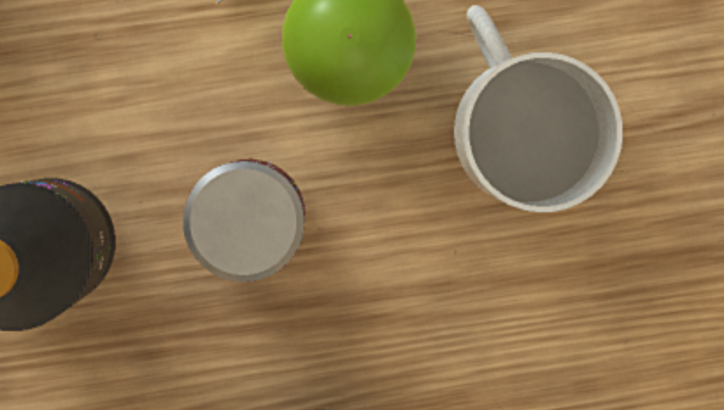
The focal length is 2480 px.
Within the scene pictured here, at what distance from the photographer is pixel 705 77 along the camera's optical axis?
1.483 m

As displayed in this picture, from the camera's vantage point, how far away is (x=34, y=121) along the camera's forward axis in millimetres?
1477

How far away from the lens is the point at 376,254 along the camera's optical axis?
1.483 meters

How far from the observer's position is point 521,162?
147.9 cm

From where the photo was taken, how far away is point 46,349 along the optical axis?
1.481m

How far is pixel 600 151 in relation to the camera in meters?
1.456

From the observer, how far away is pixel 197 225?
4.457 feet

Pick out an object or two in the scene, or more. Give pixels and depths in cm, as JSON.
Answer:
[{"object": "can", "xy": [244, 219], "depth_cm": 135.9}, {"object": "mug", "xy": [535, 127], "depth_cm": 147.8}]

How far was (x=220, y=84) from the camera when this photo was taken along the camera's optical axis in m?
1.478

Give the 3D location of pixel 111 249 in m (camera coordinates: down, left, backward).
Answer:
(0.026, 0.145, -1.450)

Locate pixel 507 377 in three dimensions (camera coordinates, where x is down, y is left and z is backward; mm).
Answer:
(103, -87, -1486)
